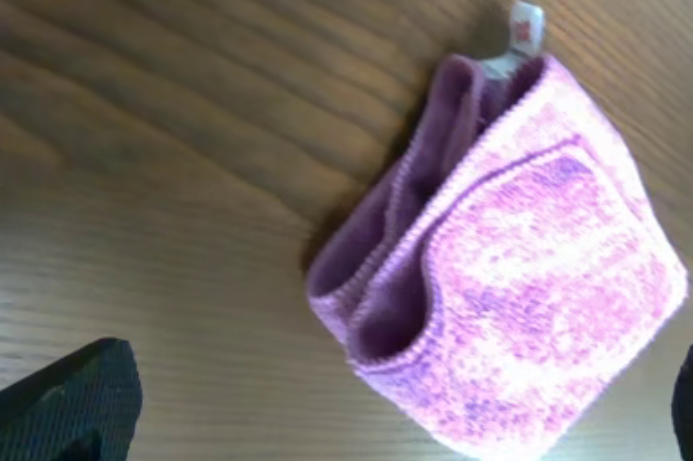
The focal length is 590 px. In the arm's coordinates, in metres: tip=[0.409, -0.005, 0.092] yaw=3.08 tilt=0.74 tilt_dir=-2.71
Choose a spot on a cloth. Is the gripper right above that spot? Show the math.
Cloth: pixel (497, 278)
Going straight down, the gripper lands at: (181, 239)
Error right in the picture ~ 0.095 m
Error up in the picture ~ -0.020 m
Picture right, in the arm's axes = (cos(yaw), sin(yaw)) = (cos(3.08), sin(3.08)) = (-0.998, 0.062)
Picture up, in the arm's axes = (-sin(yaw), cos(yaw)) = (-0.062, -0.998)
Move = error right * picture right + error up * picture up = 0.095 * (-0.998, 0.062) + (-0.020) * (-0.062, -0.998) = (-0.094, 0.026) m
Target = tip + move = (0.409, -0.005) + (-0.094, 0.026) = (0.315, 0.021) m
Distance to move = sqrt((-0.094)**2 + 0.026**2) = 0.098 m
Lined up (within 0.02 m)? 0.098 >= 0.02, so no
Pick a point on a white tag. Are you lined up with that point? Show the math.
White tag: pixel (526, 18)
Going straight down, the gripper lands at: (181, 239)
Error right in the picture ~ 0.132 m
Error up in the picture ~ 0.073 m
Picture right, in the arm's axes = (cos(yaw), sin(yaw)) = (cos(3.08), sin(3.08)) = (-0.998, 0.062)
Picture up, in the arm's axes = (-sin(yaw), cos(yaw)) = (-0.062, -0.998)
Move = error right * picture right + error up * picture up = 0.132 * (-0.998, 0.062) + 0.073 * (-0.062, -0.998) = (-0.136, -0.065) m
Target = tip + move = (0.409, -0.005) + (-0.136, -0.065) = (0.273, -0.070) m
Distance to move = sqrt((-0.136)**2 + (-0.065)**2) = 0.151 m
Lined up (within 0.02 m)? 0.151 >= 0.02, so no
